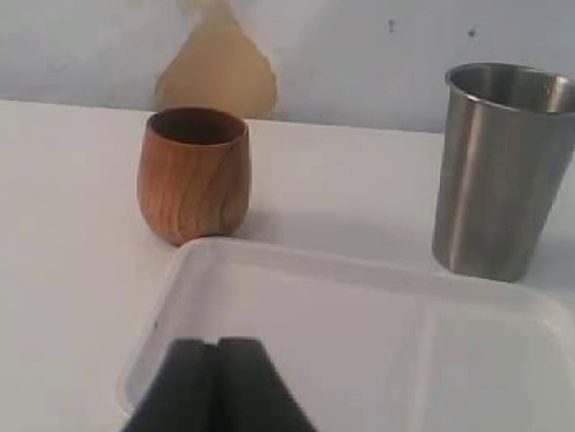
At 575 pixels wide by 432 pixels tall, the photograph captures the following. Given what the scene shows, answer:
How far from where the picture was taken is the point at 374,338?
0.455 meters

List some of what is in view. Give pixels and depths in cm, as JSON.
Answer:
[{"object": "tray", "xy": [402, 378], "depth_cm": 43.0}]

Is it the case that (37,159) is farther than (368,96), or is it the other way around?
(368,96)

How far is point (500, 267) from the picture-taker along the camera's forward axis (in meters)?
0.515

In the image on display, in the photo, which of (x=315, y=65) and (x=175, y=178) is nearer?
(x=175, y=178)

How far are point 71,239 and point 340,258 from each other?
6.86 inches

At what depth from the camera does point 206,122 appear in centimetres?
52.7

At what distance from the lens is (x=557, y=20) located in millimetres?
721

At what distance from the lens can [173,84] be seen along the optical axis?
0.767 m

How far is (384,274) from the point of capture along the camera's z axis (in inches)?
19.76

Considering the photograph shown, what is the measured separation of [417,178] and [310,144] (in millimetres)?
98

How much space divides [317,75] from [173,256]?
32.7 cm

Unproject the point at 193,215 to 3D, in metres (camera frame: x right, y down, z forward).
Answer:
(-0.058, 0.000, 0.501)

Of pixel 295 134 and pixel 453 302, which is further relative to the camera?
pixel 295 134

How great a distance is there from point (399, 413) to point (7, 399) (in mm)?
189

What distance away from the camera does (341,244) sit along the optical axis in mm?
553

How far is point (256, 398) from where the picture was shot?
0.324 feet

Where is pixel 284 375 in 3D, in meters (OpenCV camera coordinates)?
(-0.002, 0.080, 0.418)
